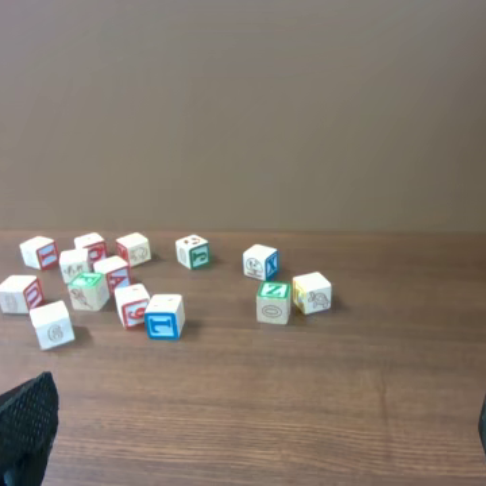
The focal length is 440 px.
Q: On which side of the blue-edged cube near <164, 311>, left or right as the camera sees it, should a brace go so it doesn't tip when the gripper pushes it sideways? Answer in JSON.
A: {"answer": "left"}
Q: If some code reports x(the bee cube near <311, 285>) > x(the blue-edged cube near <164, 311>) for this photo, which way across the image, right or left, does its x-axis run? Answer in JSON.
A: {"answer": "right"}
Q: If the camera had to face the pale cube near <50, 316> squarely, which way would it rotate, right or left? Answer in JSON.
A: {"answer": "left"}
